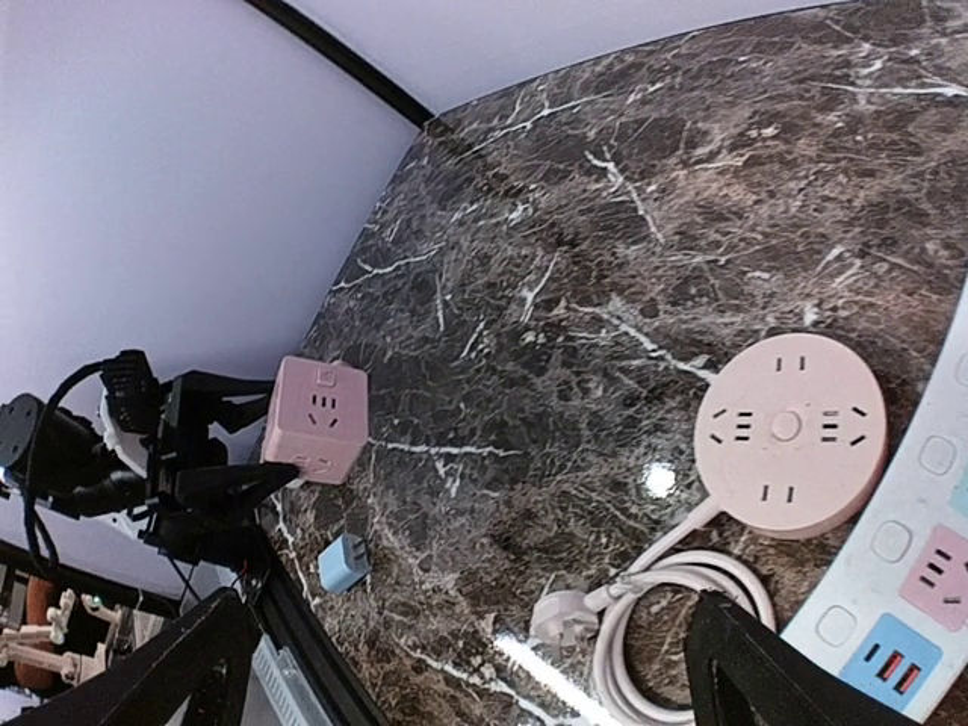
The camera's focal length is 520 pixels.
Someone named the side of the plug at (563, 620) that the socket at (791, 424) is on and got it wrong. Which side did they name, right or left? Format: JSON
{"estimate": "left"}
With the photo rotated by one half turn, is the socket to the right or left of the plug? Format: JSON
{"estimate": "left"}
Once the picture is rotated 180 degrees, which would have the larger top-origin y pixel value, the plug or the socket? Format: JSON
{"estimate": "the socket"}
